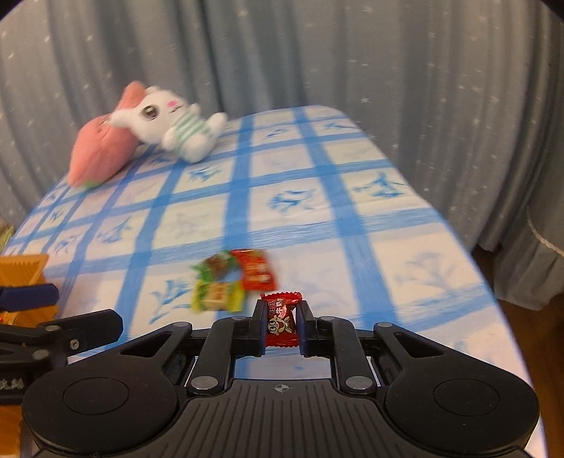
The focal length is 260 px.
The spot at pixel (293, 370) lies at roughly 171mm from the camera.
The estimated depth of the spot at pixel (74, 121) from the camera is 530mm.
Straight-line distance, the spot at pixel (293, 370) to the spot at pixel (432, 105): 886mm.
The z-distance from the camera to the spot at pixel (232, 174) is 372mm.
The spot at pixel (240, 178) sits 357mm from the camera.
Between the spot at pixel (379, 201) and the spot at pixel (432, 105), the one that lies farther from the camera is the spot at pixel (432, 105).
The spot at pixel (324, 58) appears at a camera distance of 544mm.
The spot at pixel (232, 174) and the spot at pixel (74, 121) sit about 614mm from each other.
